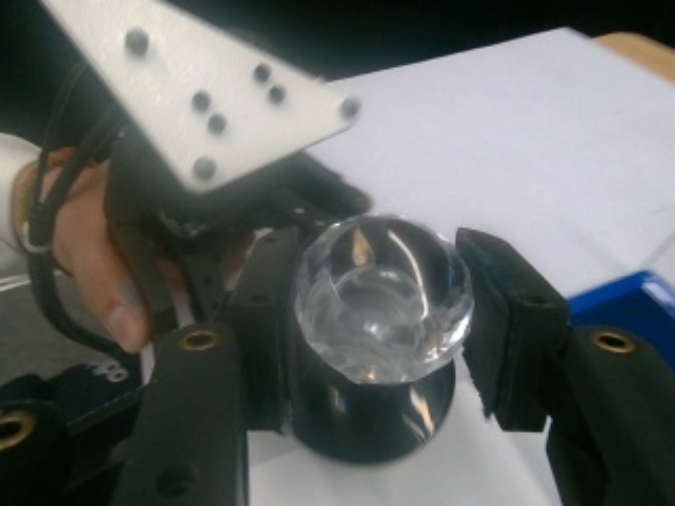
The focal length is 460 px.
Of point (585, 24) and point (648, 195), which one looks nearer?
point (648, 195)

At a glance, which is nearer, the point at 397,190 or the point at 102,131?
the point at 102,131

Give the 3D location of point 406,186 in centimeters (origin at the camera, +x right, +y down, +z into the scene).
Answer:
(5.1, -5.0, 34.2)

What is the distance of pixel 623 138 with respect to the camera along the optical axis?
1.215ft

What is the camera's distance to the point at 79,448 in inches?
2.46

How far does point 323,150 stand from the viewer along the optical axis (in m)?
0.38

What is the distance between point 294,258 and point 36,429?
5.2 centimetres

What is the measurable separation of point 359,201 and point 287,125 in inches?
2.80

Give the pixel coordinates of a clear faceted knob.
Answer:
(387,296)

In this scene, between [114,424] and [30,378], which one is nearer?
[114,424]

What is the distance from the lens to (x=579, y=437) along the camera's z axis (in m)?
0.07

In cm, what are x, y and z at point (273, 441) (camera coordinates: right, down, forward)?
(-3.0, 8.9, 21.6)

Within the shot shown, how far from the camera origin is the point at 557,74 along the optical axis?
44.7 cm

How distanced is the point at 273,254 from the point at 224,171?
3.9 cm

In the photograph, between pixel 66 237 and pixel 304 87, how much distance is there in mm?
124

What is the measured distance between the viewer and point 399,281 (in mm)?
89

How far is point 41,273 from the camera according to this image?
0.20 meters

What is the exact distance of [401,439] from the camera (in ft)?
0.31
